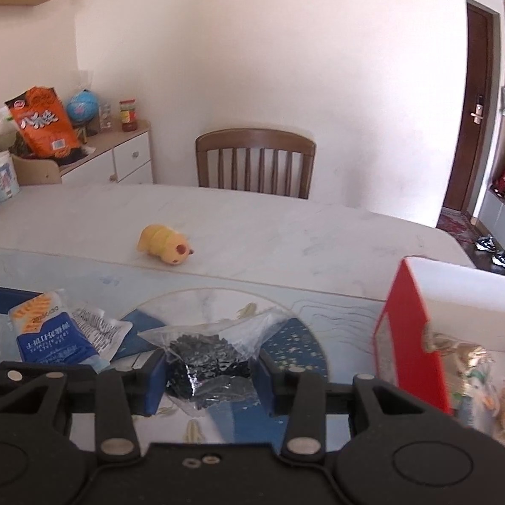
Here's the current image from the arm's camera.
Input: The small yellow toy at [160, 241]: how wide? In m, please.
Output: 0.043 meters
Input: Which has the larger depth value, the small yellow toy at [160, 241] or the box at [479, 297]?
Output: The small yellow toy
